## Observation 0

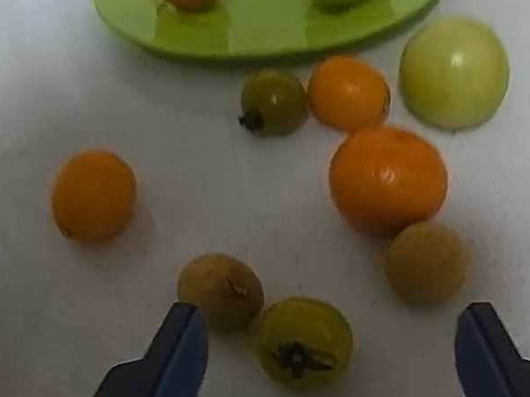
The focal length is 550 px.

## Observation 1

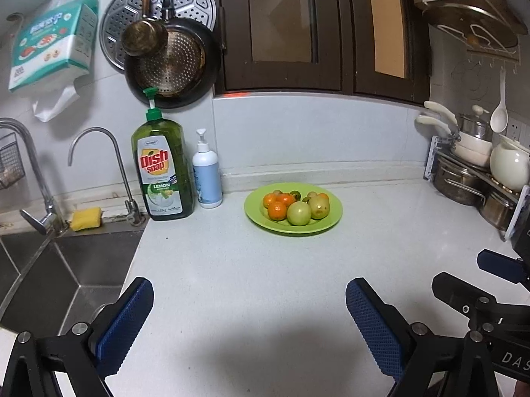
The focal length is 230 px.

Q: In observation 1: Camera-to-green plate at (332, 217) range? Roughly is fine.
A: That's 474 millimetres.
